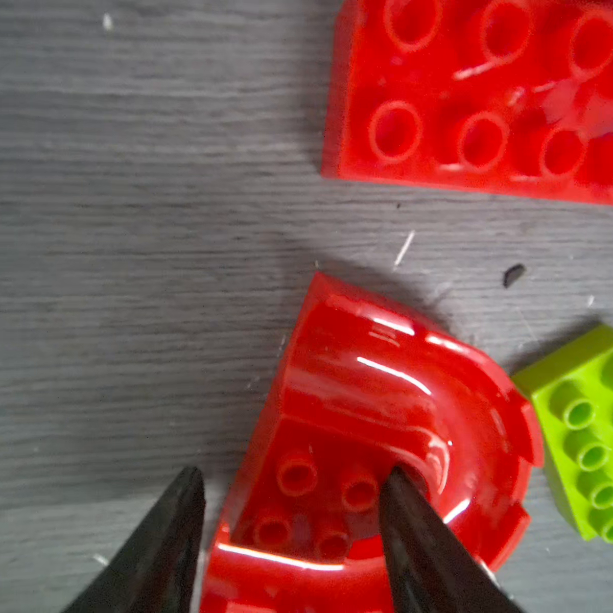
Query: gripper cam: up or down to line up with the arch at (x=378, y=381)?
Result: Up
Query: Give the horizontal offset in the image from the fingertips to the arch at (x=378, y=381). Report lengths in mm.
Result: Right by 23 millimeters
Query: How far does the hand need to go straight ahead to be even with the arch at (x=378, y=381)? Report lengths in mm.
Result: Approx. 5 millimeters
